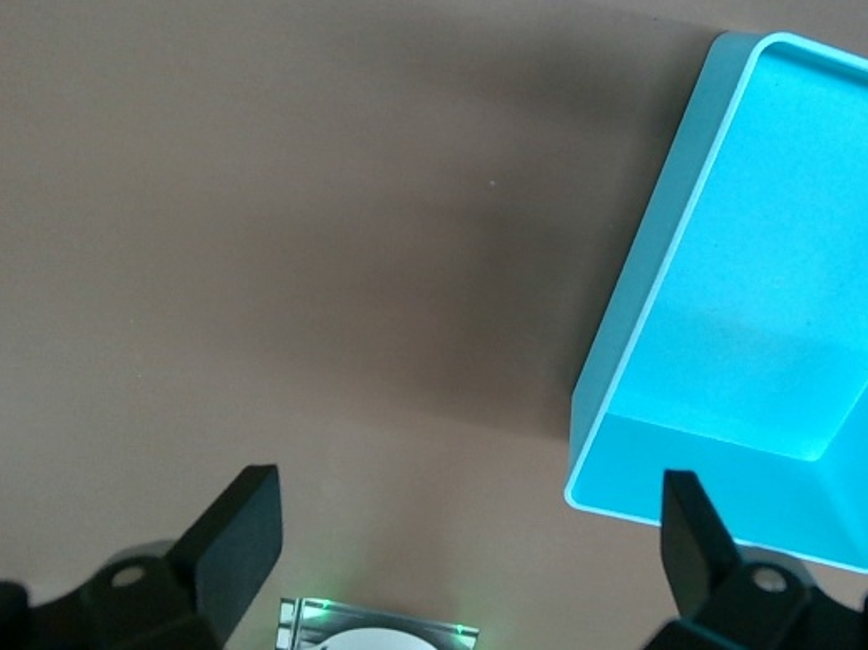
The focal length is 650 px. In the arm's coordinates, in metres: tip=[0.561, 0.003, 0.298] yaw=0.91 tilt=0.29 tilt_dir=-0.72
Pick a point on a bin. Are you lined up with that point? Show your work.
Bin: at (818, 300)
Going straight down, the gripper lands at: (506, 165)
Offset right in the picture ≈ 0.228 m
Offset up in the picture ≈ -0.104 m
Picture right, in the arm's axes = (cos(yaw), sin(yaw)) = (cos(0.91), sin(0.91)) = (0.614, 0.790)
Picture up, in the arm's axes = (-sin(yaw), cos(yaw)) = (-0.790, 0.614)
Move = offset right × picture right + offset up × picture up = 0.228 × (0.614, 0.790) + (-0.104) × (-0.790, 0.614) = (0.222, 0.116) m
Goal = tip + move = (0.561, 0.003) + (0.222, 0.116) = (0.783, 0.119) m
Distance to move = √(0.222² + 0.116²) = 0.250 m
Lined up (within 0.02 m)? 0.250 ≥ 0.02, so no
